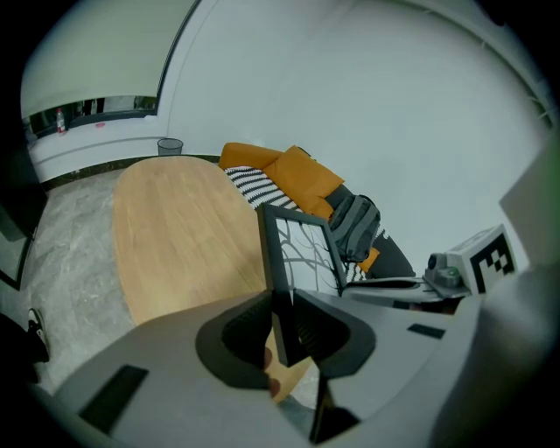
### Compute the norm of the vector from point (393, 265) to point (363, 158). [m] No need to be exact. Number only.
0.84

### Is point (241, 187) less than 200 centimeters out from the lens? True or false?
True.

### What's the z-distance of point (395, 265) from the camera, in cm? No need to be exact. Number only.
78

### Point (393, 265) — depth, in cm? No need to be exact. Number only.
79

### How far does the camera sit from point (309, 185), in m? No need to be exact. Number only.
0.89

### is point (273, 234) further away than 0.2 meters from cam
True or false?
False.

